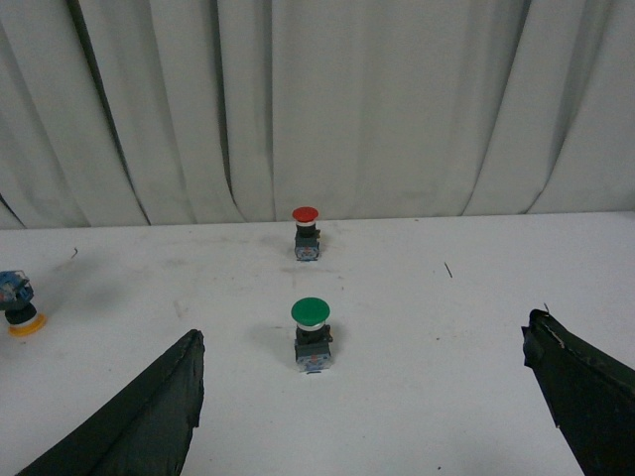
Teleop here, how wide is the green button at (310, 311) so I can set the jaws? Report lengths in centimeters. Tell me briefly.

Probably around 4 centimetres.

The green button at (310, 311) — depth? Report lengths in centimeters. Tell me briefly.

Looks like 39 centimetres.

